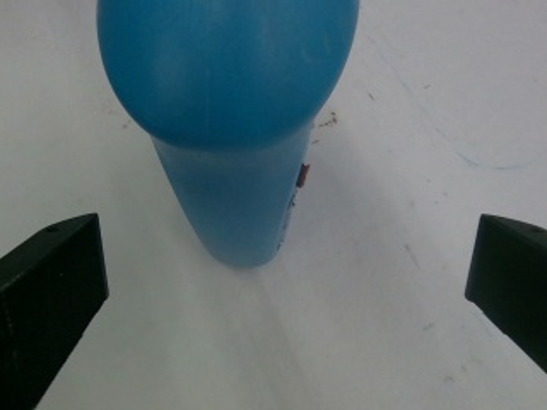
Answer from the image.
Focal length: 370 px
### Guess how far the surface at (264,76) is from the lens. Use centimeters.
That's 6.2 cm.

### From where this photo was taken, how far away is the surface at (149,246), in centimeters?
About 21.4 cm from the camera.

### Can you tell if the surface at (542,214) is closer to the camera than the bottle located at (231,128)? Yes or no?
No

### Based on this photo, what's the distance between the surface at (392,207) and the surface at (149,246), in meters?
About 0.147 m, straight-line.

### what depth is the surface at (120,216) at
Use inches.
It's 8.6 in away.

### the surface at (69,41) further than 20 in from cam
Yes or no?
No

